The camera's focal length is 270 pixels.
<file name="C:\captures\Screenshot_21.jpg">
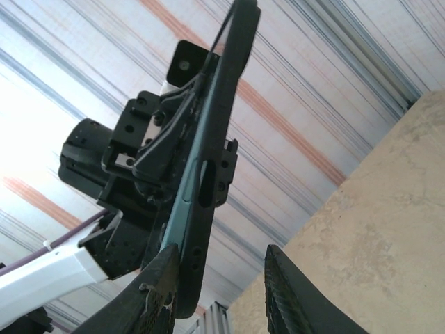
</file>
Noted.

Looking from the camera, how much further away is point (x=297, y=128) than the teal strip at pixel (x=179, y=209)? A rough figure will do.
Approximately 23 inches.
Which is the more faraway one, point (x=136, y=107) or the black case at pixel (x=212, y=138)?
Point (x=136, y=107) is further.
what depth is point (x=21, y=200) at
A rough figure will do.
Depth: 26 inches.
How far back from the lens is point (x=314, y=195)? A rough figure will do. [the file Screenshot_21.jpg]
Point (x=314, y=195) sits about 29 inches away.
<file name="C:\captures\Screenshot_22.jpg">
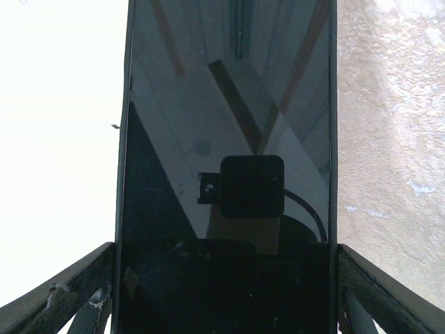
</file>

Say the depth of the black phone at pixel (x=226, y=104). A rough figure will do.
Around 4 inches.
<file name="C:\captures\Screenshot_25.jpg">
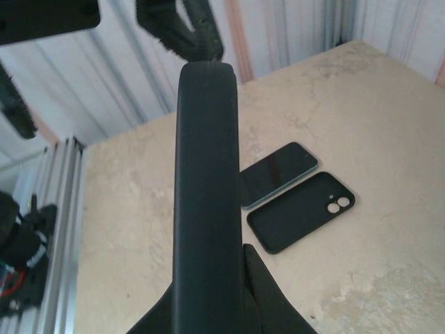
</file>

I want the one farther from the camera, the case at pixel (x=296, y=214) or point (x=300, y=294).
Probably the case at pixel (x=296, y=214).
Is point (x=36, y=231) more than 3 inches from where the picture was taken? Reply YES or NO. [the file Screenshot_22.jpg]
YES
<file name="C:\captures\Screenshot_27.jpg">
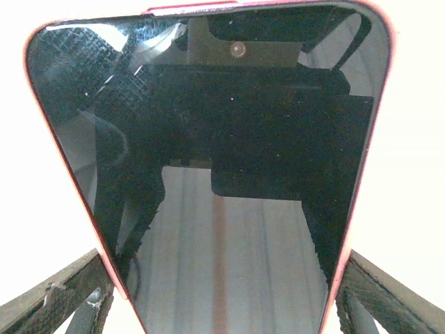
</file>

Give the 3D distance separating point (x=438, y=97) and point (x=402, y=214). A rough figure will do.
I'd say 2 inches.
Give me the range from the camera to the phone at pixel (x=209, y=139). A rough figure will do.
3 inches.
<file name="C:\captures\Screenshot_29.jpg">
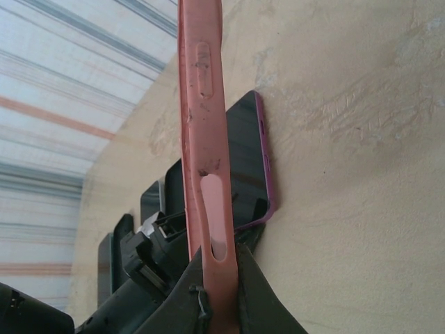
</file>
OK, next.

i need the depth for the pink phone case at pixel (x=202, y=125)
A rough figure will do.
3 inches, roughly.
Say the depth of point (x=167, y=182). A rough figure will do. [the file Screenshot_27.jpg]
Close to 3 inches.
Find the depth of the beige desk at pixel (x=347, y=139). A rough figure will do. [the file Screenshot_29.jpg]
Maybe 8 inches.
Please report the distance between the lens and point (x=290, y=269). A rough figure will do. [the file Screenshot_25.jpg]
14 inches or so.
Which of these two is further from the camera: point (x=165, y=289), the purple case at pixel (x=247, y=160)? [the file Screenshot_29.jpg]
Looks like the purple case at pixel (x=247, y=160).
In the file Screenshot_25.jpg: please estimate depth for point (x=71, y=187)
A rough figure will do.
It's roughly 23 inches from the lens.
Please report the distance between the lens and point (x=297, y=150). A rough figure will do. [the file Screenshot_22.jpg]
Maybe 3 inches.
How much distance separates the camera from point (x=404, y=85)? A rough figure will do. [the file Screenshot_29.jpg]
It's 7 inches away.
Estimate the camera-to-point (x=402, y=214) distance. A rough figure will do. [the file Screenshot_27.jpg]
It's about 5 inches away.
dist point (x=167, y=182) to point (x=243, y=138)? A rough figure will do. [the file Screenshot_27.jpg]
Close to 1 inch.
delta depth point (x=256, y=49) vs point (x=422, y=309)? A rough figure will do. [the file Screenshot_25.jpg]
The gap is 15 inches.
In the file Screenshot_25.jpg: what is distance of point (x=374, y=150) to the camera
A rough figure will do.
The depth is 17 inches.
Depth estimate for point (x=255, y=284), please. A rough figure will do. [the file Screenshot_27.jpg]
Around 4 inches.
